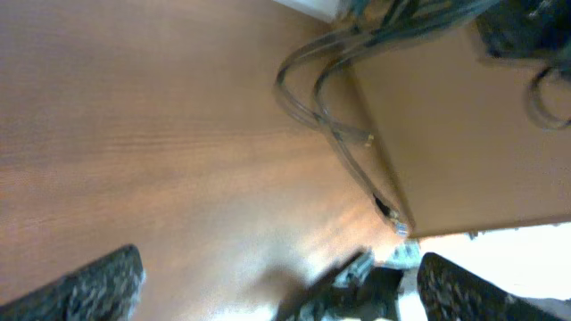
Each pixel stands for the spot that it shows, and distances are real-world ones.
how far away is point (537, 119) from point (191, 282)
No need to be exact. 889 mm.
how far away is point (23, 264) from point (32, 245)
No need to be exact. 19 mm.
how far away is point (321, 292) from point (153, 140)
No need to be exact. 392 mm.
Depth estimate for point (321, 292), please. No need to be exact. 533 mm.
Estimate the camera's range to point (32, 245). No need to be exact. 301 mm.
